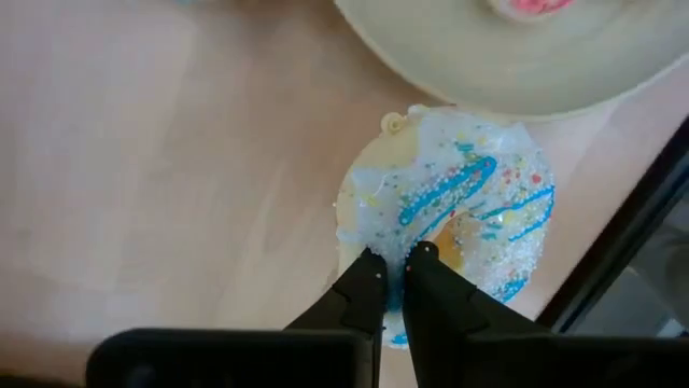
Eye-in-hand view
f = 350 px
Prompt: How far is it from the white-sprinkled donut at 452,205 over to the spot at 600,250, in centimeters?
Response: The actual distance between the white-sprinkled donut at 452,205 and the spot at 600,250 is close to 16.3 cm.

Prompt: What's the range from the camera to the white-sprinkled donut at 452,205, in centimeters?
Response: Measured from the camera, the white-sprinkled donut at 452,205 is 10.2 cm away.

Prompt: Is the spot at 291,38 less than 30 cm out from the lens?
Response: yes

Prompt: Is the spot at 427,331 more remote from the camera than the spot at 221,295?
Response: no

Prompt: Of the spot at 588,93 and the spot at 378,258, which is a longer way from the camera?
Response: Measured from the camera, the farther of the spot at 588,93 and the spot at 378,258 is the spot at 588,93.

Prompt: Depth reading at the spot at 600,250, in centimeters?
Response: The estimated depth of the spot at 600,250 from the camera is 20.7 cm.

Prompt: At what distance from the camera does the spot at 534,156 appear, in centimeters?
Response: From the lens, the spot at 534,156 is about 10.8 cm away.

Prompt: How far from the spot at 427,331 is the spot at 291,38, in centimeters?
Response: As the crow flies, the spot at 291,38 to the spot at 427,331 is 11.6 cm.

